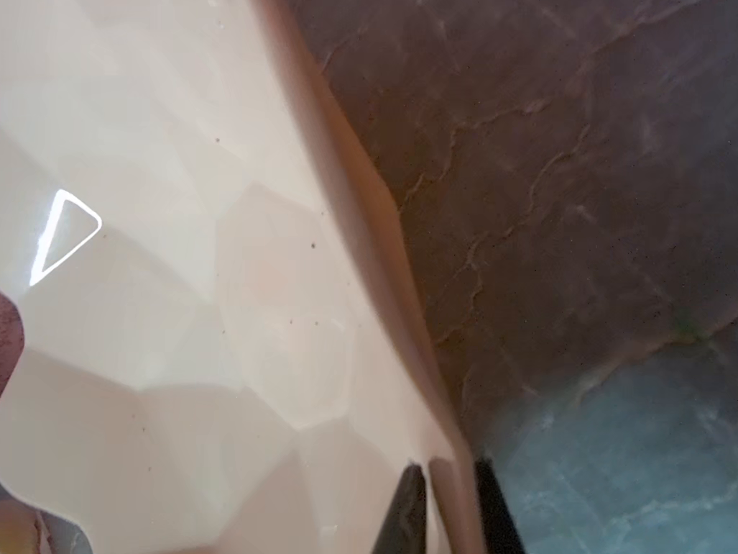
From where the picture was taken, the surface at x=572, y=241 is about 11 cm away.
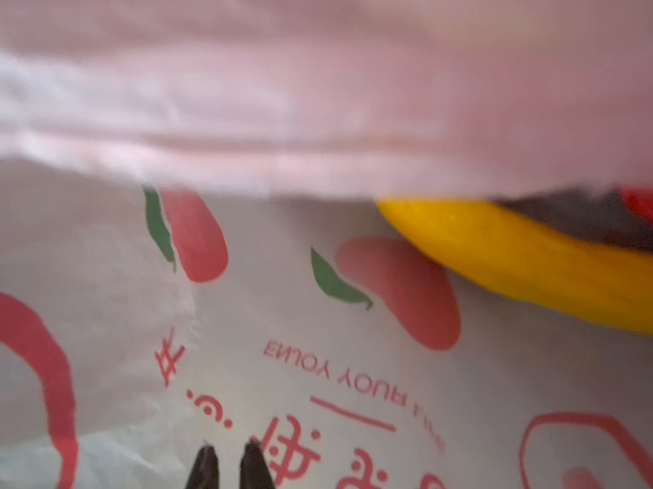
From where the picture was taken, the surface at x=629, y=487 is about 19 cm away.
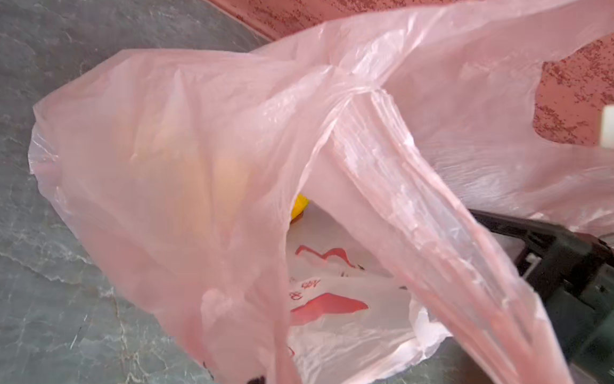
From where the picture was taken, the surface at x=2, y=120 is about 30 cm away.
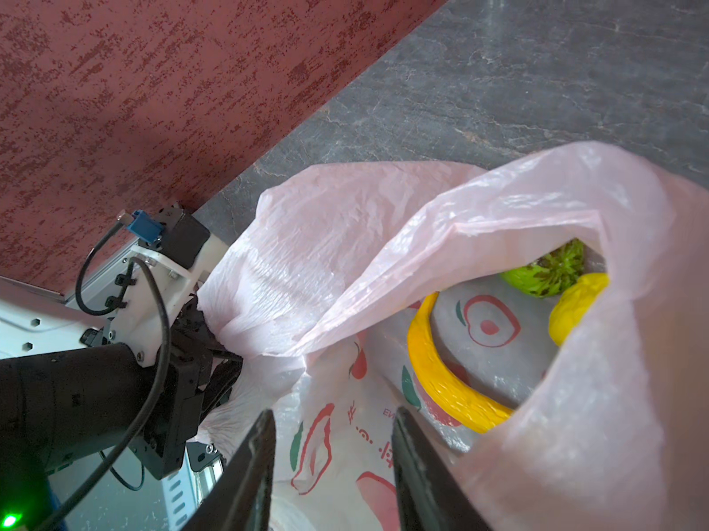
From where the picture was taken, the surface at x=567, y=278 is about 27 cm away.
